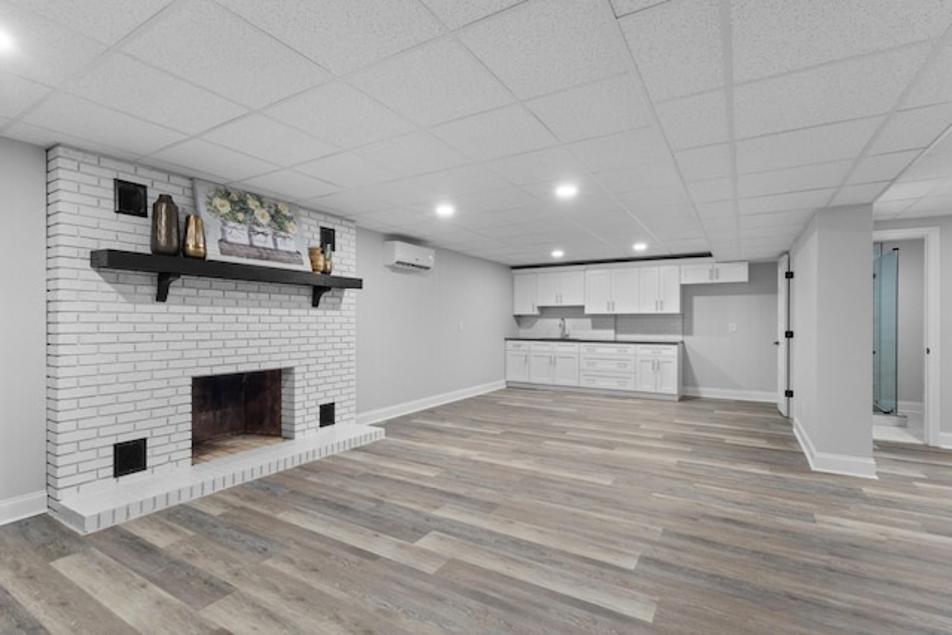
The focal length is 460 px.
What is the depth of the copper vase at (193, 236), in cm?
343.8
